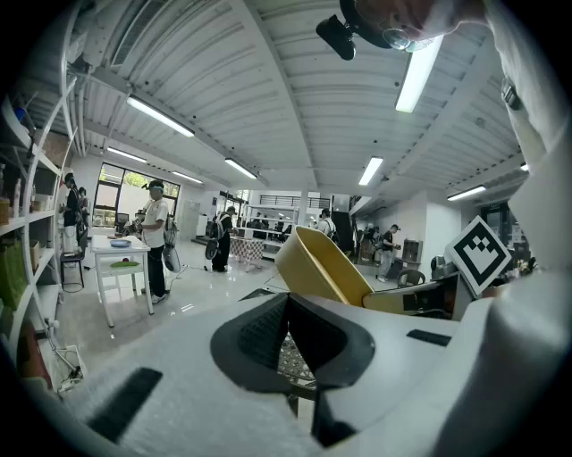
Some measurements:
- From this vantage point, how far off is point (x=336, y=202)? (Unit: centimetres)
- 617.9 centimetres.
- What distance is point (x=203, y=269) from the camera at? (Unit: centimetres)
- 273.0 centimetres.
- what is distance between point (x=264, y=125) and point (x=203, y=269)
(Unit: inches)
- 126.7 inches.
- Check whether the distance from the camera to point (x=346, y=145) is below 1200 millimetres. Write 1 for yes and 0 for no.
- 0
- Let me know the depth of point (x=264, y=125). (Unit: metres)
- 1.985 metres.
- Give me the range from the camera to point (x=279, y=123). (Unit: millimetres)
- 1915 millimetres.
